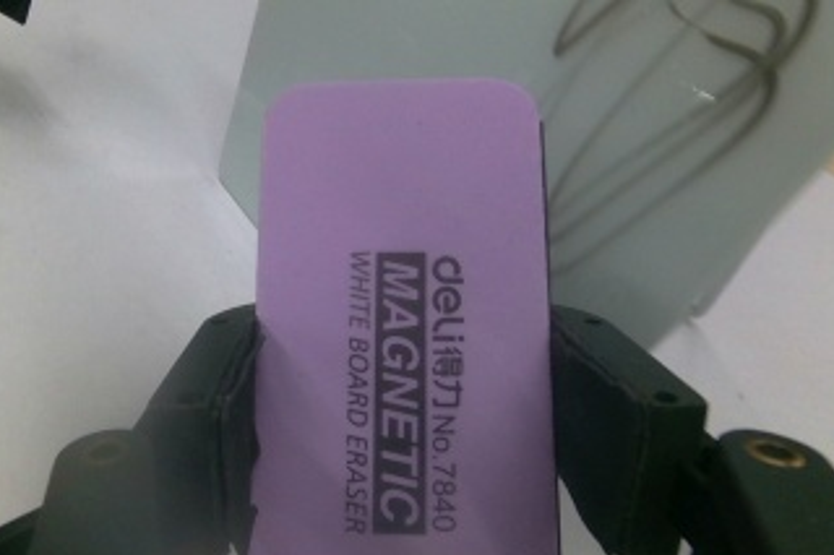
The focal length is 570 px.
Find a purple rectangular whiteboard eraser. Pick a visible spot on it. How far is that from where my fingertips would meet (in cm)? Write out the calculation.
Where the fingertips would meet: at (393, 345), depth ≈ 11.2 cm
Purple rectangular whiteboard eraser: at (405, 472), depth ≈ 8.1 cm
Ahead = object depth - fingertip depth = 8.1 - 11.2 = -3.1 cm
Right of the fingertips ≈ -0.1 cm
Down from the fingertips ≈ 1.6 cm
Straight-line distance = √(ahead² + right² + down²) = √((-3.1)² + (-0.1)² + 1.6²) = 3.5 cm
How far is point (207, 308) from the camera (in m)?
0.242
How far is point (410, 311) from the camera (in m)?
0.084
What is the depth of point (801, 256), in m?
0.277
